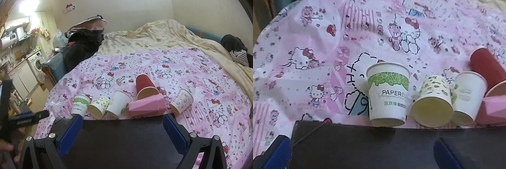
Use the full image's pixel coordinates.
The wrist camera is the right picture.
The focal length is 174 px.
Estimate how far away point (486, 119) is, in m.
0.270
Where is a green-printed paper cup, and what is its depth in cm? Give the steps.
Location: (388, 94)
Opposite edges: (367, 93), (408, 95)
Size in the image = √((408 − 367)² + (95 − 93)²) = 41 px
Actual size ≈ 5.9 cm
Depth = focal length × actual size / size in the image = 174 × 5.9 / 41 = 25.0 cm
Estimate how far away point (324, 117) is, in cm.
26.6
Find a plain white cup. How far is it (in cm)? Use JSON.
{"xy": [469, 99], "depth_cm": 25.6}
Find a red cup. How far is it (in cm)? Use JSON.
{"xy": [491, 72], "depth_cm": 30.7}
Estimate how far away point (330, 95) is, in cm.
28.2
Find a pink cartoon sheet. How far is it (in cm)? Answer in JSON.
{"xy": [332, 26], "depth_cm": 37.9}
